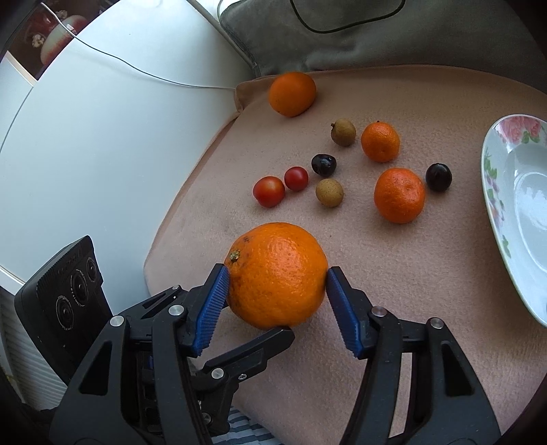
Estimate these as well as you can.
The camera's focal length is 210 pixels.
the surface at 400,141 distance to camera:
17 centimeters
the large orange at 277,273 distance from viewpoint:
11 centimeters
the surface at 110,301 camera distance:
30 centimeters
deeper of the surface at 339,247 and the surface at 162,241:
the surface at 162,241
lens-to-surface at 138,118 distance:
27 centimeters
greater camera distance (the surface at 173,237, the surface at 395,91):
the surface at 173,237
